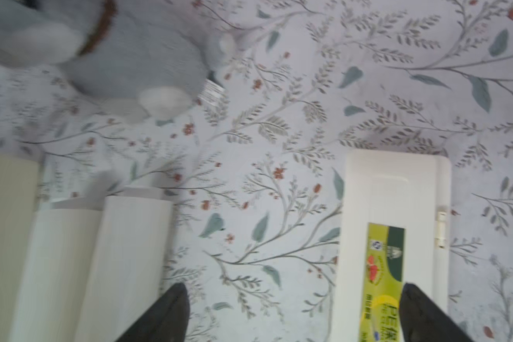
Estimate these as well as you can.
The approach depth from the fingertips to the yellow-green label at (381, 339) is about 5.8 cm.
The up/down offset of the yellow-green label at (381, 339) from the tool axis, in the tool frame, is 12.4 cm down.
The lateral shift required before the jaws line up with the yellow-green label at (381, 339) is 6.7 cm to the right.
